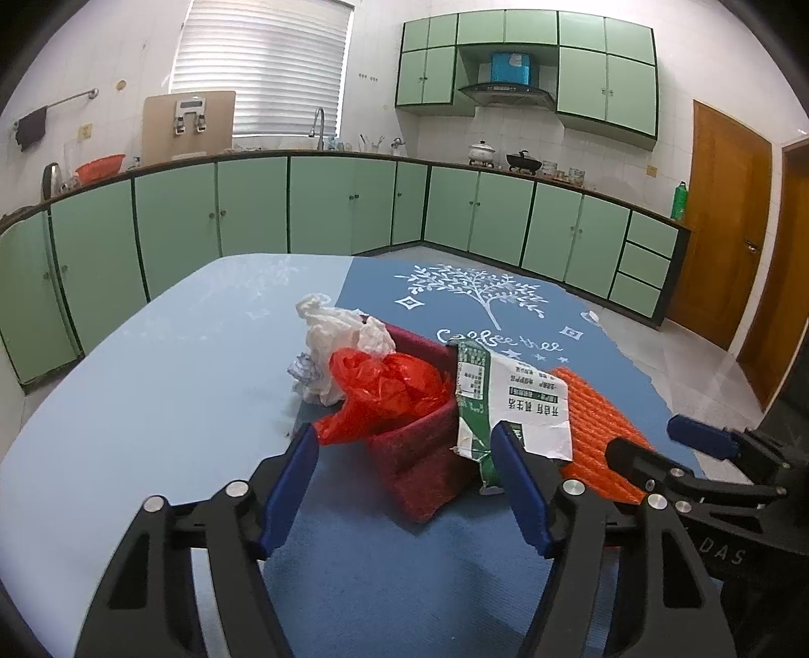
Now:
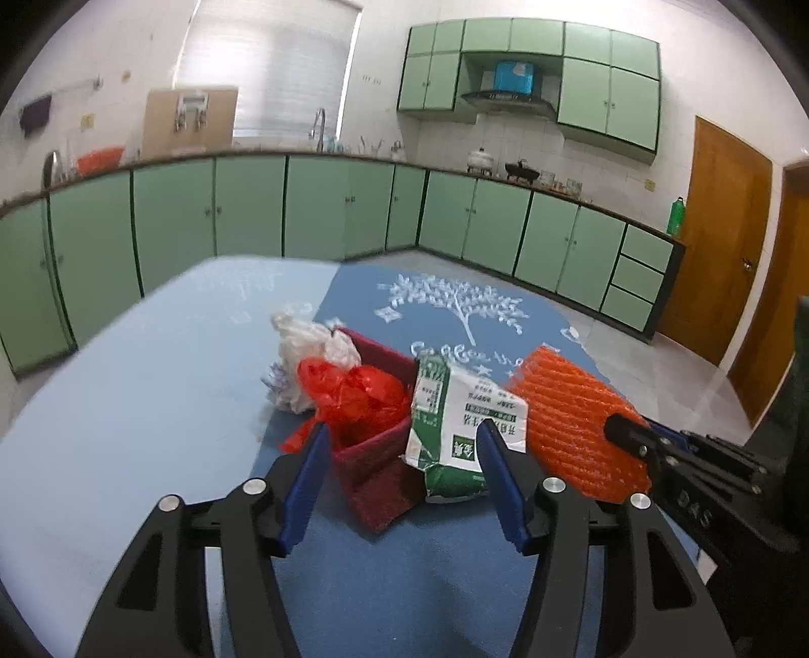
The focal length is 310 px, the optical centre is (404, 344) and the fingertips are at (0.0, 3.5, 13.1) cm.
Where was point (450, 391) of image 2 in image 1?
[492, 375]
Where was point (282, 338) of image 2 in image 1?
[310, 327]
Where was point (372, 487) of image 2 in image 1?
[415, 475]
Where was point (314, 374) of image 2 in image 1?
[348, 365]
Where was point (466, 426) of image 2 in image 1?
[512, 411]
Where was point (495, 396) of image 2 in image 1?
[537, 378]
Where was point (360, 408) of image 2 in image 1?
[400, 400]
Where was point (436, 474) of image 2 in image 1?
[490, 463]
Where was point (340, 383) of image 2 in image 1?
[378, 374]
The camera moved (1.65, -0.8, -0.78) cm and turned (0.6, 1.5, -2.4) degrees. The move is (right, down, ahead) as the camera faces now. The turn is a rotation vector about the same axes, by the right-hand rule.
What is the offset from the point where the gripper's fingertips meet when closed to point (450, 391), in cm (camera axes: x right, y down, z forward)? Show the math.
In image 1: (492, 375)
Lens distortion: small
Corrected for the turn = (492, 375) rotated by (-0.6, -1.5, 2.4) degrees = (482, 382)
Disparity in x = 482 - 450 = 32 px
Pixels from centre = 482 - 404 = 78 px
Depth = (focal length * move right - pixels from centre * move ahead) / disparity = (310 * 1.65 - 78 * (-0.78)) / 32 = (511.5 - (-60.84)) / 32 = 572.34 / 32 = 17.9 cm
Right of the camera = (x - centre x) * depth / focal length = (450 - 404) * 17.9 / 310 = 2.7 cm
Down from the camera = (y - centre y) * depth / focal length = (391 - 344) * 17.9 / 310 = 2.7 cm
Offset = (right, down, depth) - fingertips = (2.7, 2.7, 17.9) - (0.0, 3.5, 13.1) = (2.7, -0.8, 4.8) cm
Between the fingers? no
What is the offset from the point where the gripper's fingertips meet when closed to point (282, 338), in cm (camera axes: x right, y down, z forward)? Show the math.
In image 1: (310, 327)
Lens distortion: too large to triangulate
Estimated depth ≈ 16.2 cm
Right of the camera ≈ -6.7 cm
Down from the camera ≈ -0.3 cm
Offset = (right, down, depth) - fingertips = (-6.7, -0.3, 16.2) - (0.0, 3.5, 13.1) = (-6.7, -3.8, 3.1) cm
Between the fingers? no
